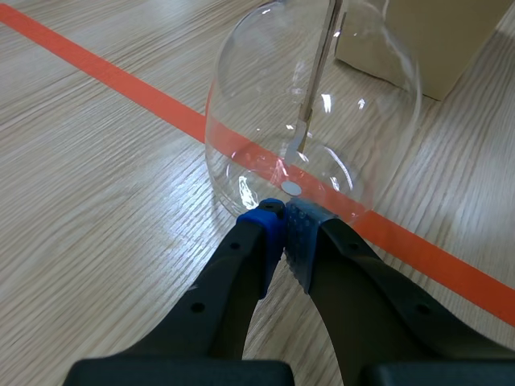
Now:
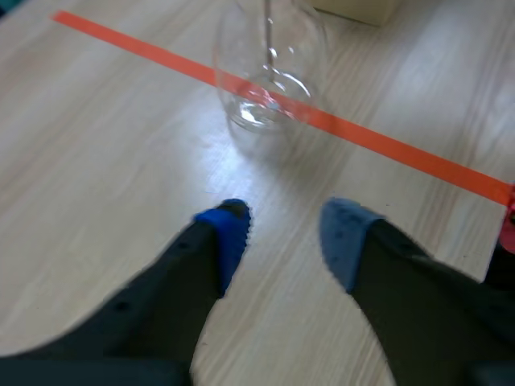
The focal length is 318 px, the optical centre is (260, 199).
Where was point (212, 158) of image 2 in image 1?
[177, 268]
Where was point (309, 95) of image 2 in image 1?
[349, 180]
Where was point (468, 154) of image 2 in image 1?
out of view
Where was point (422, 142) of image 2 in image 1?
out of view
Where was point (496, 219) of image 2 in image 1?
out of view
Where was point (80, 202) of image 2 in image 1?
out of view
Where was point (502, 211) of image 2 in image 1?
out of view
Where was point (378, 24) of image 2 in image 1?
[437, 96]
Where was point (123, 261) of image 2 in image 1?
out of view
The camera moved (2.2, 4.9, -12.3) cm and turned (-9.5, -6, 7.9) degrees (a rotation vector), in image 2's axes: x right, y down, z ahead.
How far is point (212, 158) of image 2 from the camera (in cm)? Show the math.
In image 1: (177, 268)
Lens distortion: small
With the camera's turn undone = (177, 268) rotated by (9.5, 6, -7.9) degrees = (219, 222)
Parallax in y = 222 - 158 = 64 px
Pixels from centre = 222 - 199 = 23 px
Depth = (focal length * move down - pixels from centre * move ahead) / parallax = (318 * 4.9 - 23 * (-12.3)) / 64 = (1558.2 - (-282.9)) / 64 = 1841.1 / 64 = 28.8 cm
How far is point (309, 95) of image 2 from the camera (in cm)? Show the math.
In image 1: (349, 180)
Lens distortion: small
With the camera's turn undone = (349, 180) rotated by (9.5, 6, -7.9) degrees = (382, 109)
Parallax in x = 382 - 309 = 73 px
Pixels from centre = 382 - 260 = 122 px
Depth = (focal length * move right - pixels from centre * move ahead) / parallax = (318 * 2.2 - 122 * (-12.3)) / 73 = (699.6 - (-1500.6)) / 73 = 2200.2 / 73 = 30.1 cm
